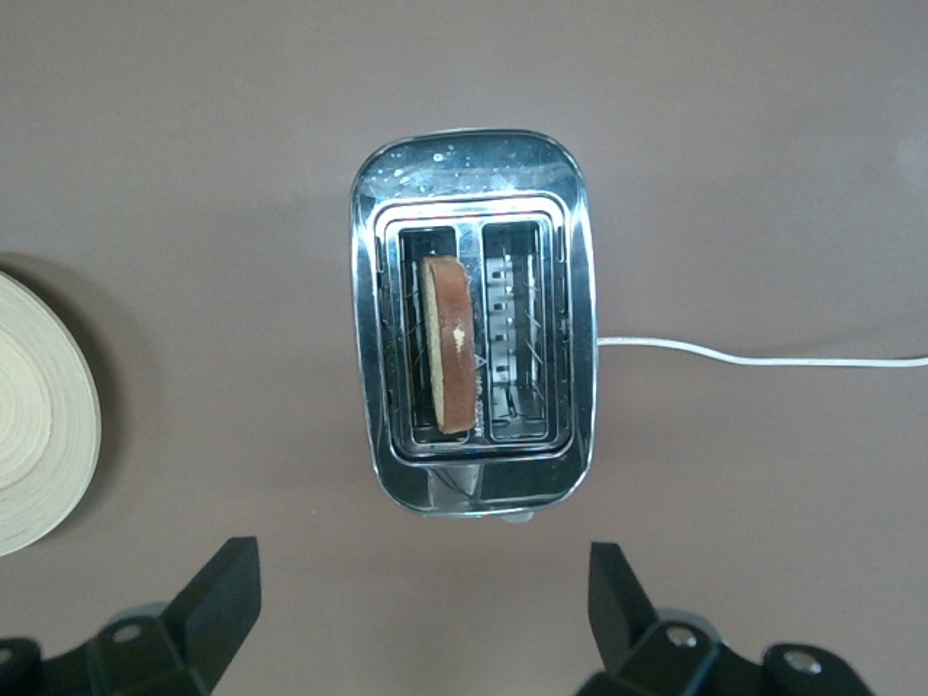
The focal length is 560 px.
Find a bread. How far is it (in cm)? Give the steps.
Location: (447, 347)
Edge pixels: (442, 256), (460, 432)
Size in the image = √((460 − 442)² + (432 − 256)²) = 177 px
True size ≈ 10.2 cm
Depth = focal length × true size / size in the image = 560 × 10.2 / 177 = 32.3 cm
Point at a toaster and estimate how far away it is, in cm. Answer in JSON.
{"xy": [471, 364], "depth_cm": 30.9}
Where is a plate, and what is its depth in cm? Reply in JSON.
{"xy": [44, 413], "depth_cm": 54.3}
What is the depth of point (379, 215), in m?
0.347
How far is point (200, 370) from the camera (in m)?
0.548
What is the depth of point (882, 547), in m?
0.575
